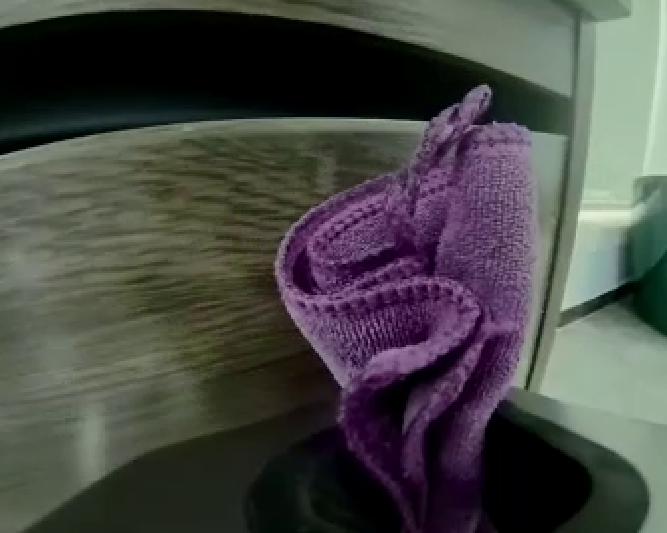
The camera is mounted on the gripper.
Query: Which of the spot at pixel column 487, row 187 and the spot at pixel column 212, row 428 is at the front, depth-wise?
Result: The spot at pixel column 487, row 187.
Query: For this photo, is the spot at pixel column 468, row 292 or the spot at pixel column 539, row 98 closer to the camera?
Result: The spot at pixel column 468, row 292.
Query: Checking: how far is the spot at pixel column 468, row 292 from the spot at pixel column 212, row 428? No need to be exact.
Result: 109 mm.
